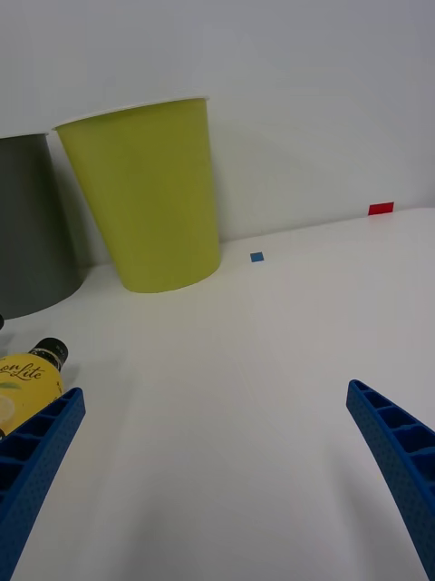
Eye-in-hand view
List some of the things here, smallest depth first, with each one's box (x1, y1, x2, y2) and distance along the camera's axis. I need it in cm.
1. yellow bottle: [0, 338, 68, 439], 26.1 cm
2. yellow-green bin: [55, 98, 220, 292], 42.3 cm
3. dark gray bin: [0, 134, 82, 319], 50.7 cm

